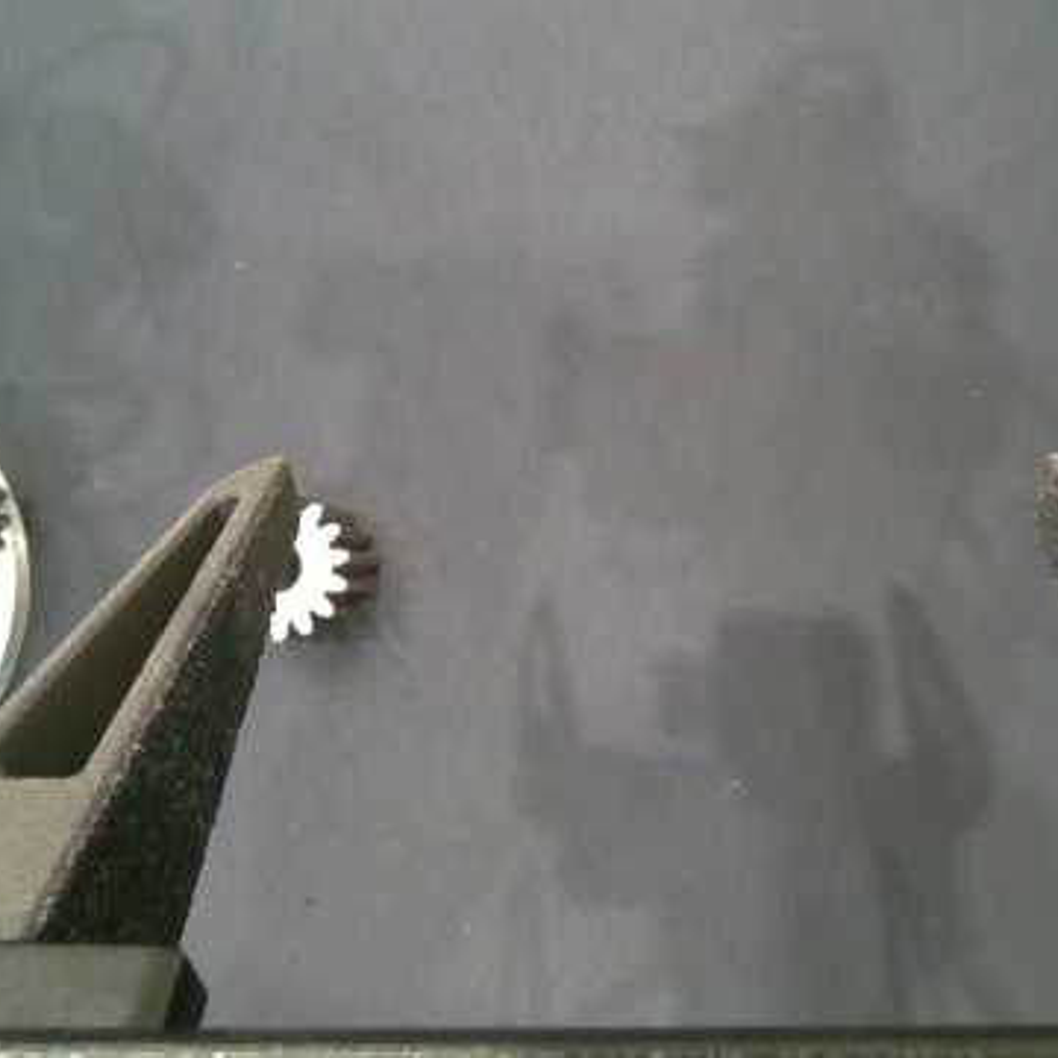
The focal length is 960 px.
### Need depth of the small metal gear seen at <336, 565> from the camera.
270 millimetres

